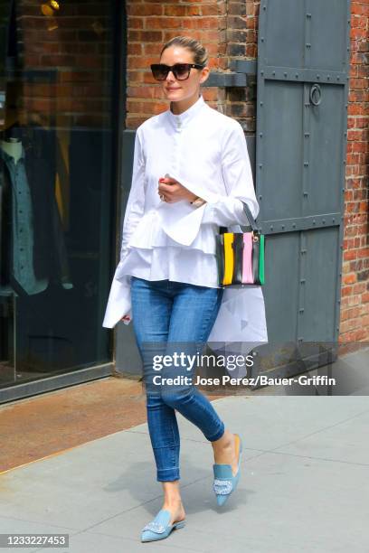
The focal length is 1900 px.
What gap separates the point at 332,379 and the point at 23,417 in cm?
286

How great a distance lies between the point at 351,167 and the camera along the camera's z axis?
548 inches

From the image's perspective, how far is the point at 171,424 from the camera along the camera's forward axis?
26.1ft

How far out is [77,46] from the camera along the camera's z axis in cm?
1193

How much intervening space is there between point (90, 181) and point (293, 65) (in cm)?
154

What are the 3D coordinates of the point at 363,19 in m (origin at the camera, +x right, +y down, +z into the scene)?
(1.31, -1.89, 13.94)

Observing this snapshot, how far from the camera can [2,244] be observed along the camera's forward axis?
11.5 meters

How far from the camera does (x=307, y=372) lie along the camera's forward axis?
13.4m

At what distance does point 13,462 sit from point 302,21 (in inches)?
168

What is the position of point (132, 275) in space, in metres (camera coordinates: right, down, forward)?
(-0.22, -0.01, 8.03)

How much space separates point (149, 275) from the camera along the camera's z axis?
7.91 metres

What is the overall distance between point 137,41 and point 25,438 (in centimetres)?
300

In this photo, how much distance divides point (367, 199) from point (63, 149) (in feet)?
10.7

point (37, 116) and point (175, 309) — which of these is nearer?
point (175, 309)

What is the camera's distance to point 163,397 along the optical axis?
775 centimetres

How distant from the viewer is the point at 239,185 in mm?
7924

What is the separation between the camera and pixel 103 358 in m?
12.6

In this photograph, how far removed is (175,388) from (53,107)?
439 centimetres

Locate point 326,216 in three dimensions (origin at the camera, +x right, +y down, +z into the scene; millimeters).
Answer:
(984, -418, 13235)

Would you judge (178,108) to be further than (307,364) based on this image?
No

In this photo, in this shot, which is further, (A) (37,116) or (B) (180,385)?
(A) (37,116)
